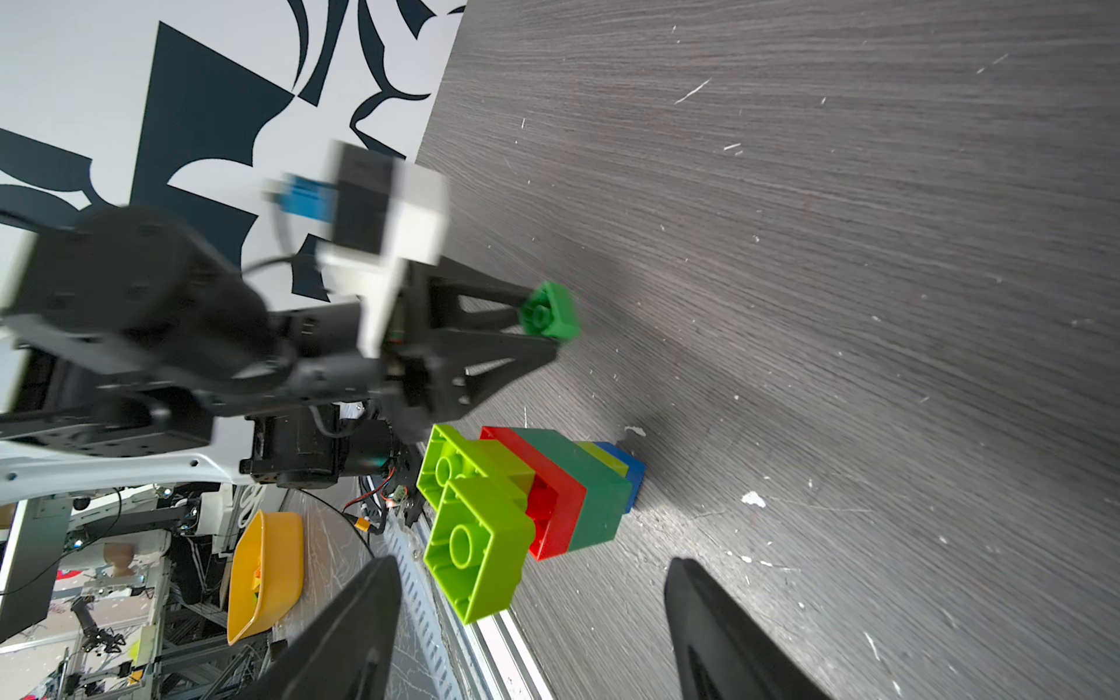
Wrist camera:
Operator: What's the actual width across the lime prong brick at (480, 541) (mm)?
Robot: around 39 mm
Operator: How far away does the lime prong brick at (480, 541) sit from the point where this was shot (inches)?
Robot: around 6 in
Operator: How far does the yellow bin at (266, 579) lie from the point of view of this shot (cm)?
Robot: around 59 cm
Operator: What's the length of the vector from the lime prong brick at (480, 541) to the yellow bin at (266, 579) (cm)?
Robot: around 65 cm
